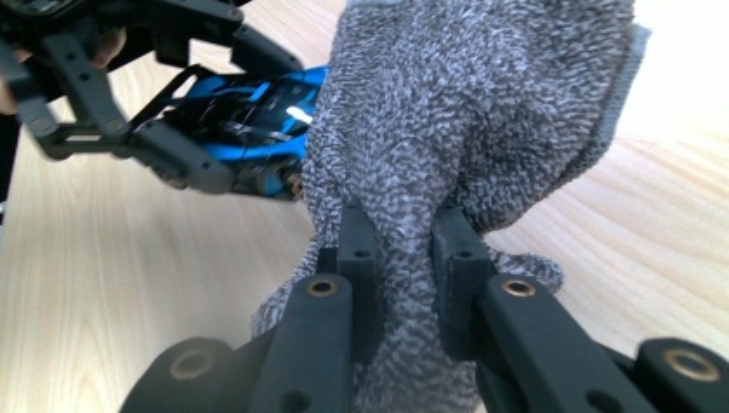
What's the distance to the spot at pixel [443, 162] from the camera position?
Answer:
9cm
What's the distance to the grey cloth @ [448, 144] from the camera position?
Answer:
9cm
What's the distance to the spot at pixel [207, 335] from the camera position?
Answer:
21cm
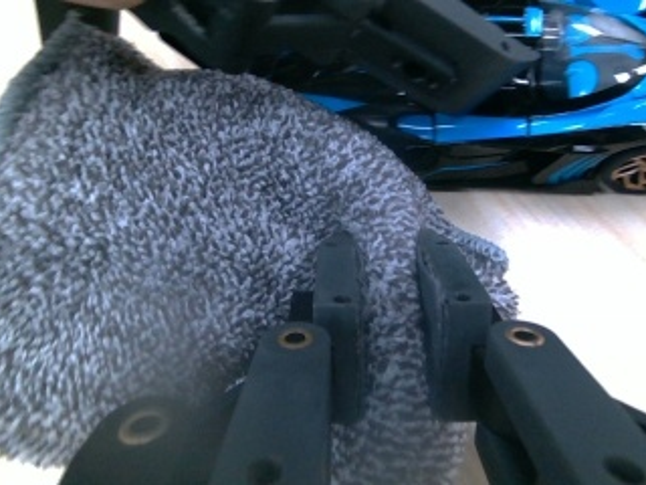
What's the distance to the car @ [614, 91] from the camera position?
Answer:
11cm
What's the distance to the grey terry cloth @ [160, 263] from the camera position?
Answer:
8cm
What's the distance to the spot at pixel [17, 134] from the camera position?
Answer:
8cm
